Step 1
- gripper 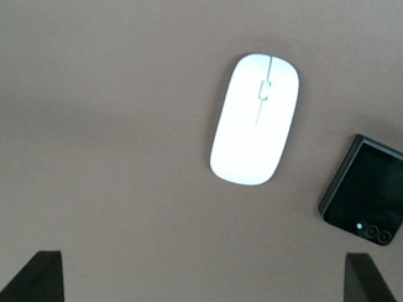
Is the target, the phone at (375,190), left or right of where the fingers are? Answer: Right.
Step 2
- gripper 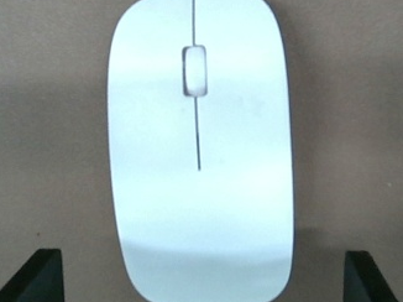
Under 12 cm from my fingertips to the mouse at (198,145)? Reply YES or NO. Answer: YES.
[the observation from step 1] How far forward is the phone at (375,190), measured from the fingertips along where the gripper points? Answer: Approx. 24.5 cm.
